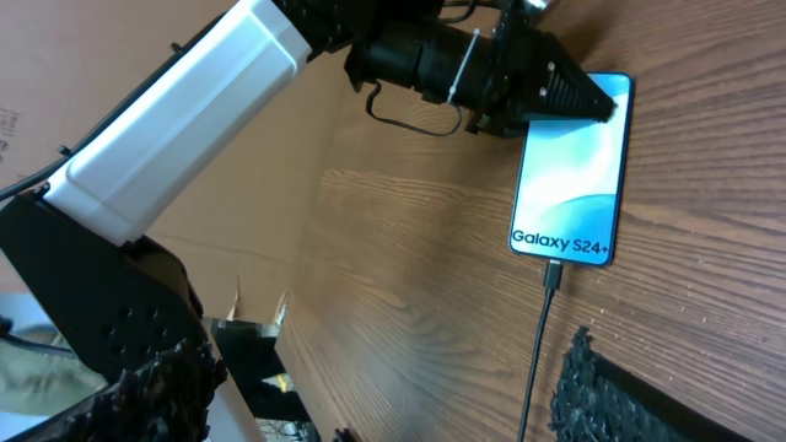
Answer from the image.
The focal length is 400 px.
For alignment with the phone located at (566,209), would you move the gripper left or right?
(a) left
(b) right
-> b
Robot, how far forward along the gripper's axis is the phone from your fingertips?
(a) 41 cm
(b) 73 cm
(c) 129 cm
(d) 23 cm
-> d
